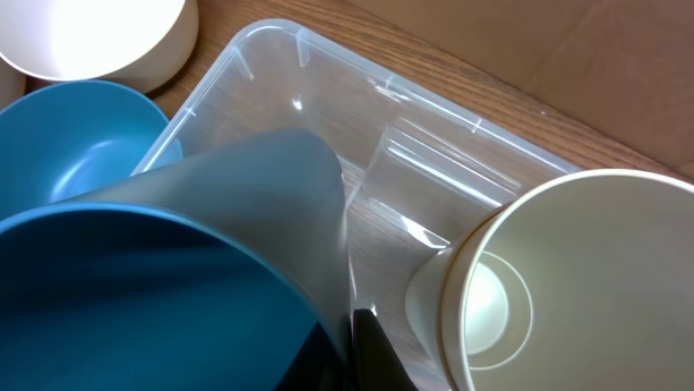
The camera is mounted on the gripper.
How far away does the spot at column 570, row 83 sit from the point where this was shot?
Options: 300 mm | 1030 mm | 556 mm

300 mm

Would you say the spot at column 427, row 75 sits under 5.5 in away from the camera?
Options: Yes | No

No

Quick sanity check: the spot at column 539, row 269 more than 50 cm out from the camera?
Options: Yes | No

No

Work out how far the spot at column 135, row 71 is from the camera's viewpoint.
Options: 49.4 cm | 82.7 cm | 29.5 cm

29.5 cm

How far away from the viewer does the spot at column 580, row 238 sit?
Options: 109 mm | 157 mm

157 mm

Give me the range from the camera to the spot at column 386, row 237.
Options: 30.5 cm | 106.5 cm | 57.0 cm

30.5 cm

